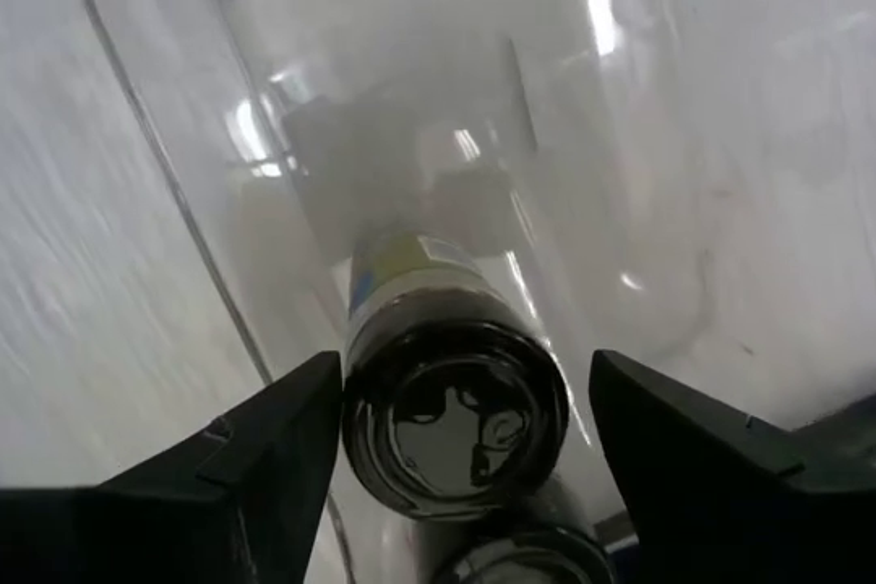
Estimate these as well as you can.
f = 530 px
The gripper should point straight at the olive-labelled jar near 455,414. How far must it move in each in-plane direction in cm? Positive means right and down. -0.6, +0.1
